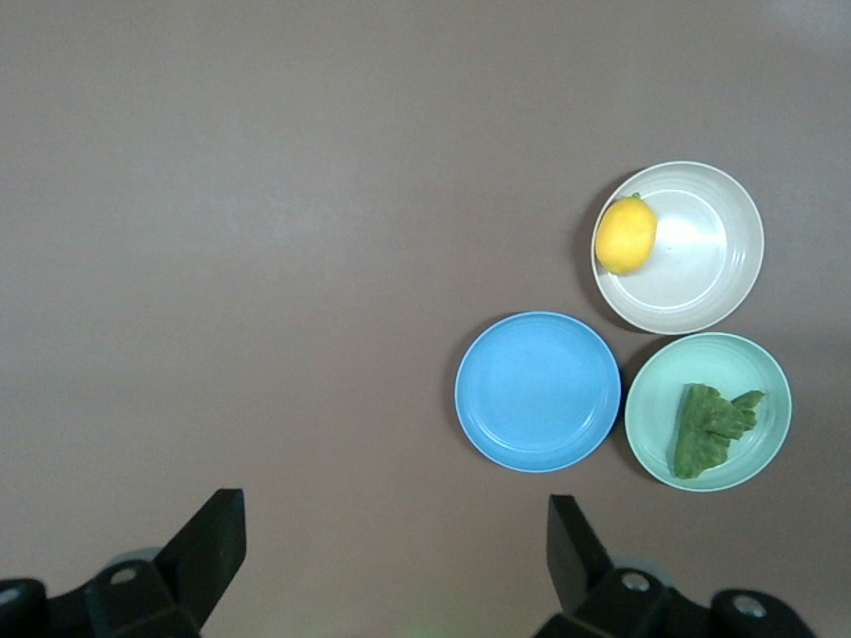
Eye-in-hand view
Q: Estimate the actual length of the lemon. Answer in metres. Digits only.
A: 0.08
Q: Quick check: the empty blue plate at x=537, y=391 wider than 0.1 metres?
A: yes
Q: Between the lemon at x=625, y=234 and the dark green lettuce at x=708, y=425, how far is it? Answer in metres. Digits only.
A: 0.25
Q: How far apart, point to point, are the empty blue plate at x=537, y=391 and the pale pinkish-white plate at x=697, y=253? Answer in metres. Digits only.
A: 0.25
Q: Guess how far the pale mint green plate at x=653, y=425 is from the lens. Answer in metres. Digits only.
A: 0.63
